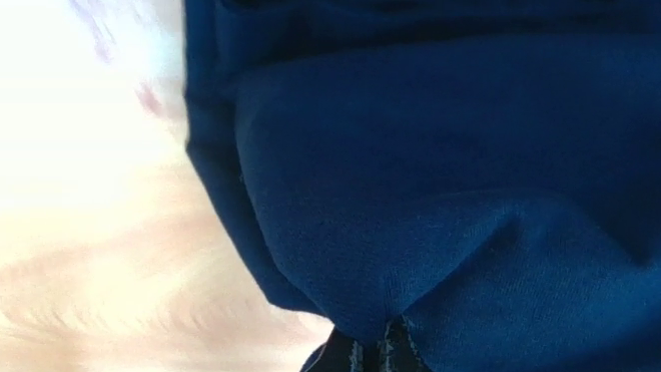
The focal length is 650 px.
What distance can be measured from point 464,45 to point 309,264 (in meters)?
0.092

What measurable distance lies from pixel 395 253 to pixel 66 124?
0.148 meters

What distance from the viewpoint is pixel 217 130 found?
220 mm

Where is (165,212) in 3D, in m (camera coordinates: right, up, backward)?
(-0.061, -0.010, -0.249)

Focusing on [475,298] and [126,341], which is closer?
[475,298]

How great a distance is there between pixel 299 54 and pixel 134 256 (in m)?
0.105

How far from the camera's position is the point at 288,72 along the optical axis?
193 mm

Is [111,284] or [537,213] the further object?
[111,284]

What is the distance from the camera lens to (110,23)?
8.47 inches

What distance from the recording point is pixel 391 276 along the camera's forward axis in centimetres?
12.4

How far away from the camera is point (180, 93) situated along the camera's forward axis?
0.229m

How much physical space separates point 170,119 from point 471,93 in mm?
107

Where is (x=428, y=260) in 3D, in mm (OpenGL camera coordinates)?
(19, -15, -126)

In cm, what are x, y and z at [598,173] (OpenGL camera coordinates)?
(7.0, 0.3, -16.7)

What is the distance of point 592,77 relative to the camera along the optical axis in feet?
0.577

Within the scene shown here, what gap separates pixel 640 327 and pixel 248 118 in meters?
0.115

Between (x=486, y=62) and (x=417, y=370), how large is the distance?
0.109m

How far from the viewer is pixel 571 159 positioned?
17.0 cm

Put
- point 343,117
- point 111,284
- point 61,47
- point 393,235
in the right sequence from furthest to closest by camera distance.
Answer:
point 111,284 → point 61,47 → point 343,117 → point 393,235

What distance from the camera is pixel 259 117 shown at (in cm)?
18.1

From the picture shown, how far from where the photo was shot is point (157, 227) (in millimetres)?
251

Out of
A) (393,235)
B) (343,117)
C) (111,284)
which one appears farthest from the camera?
(111,284)

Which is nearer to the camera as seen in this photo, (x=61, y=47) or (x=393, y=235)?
(x=393, y=235)
